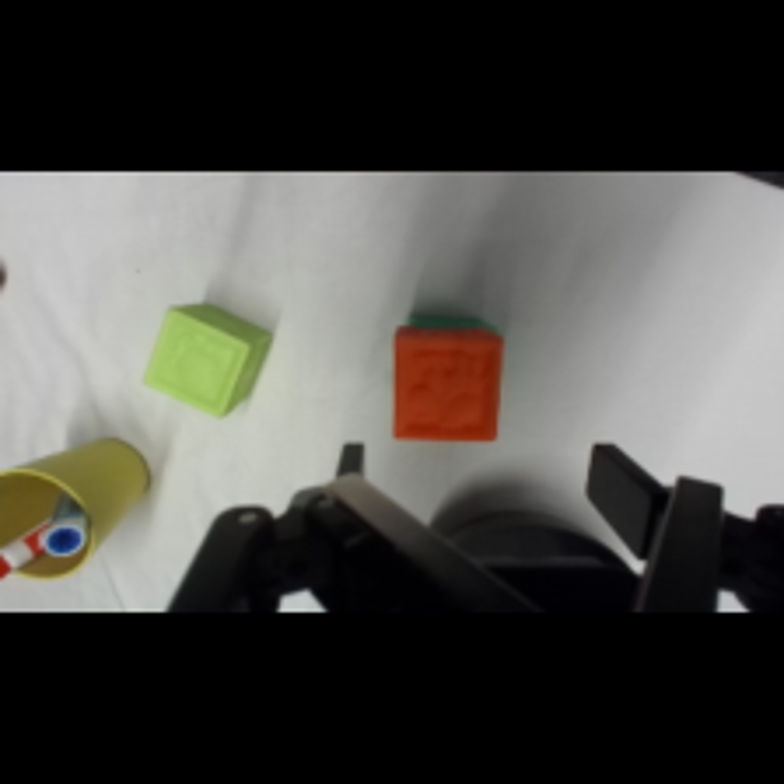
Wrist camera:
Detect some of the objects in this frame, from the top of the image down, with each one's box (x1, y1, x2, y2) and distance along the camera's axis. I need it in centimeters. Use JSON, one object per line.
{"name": "lime green block", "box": [144, 304, 273, 416], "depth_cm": 26.9}
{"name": "red block", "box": [396, 329, 504, 441], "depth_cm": 21.9}
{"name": "yellow cup", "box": [0, 441, 150, 581], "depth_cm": 29.1}
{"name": "blue marker", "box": [42, 494, 88, 556], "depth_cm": 24.5}

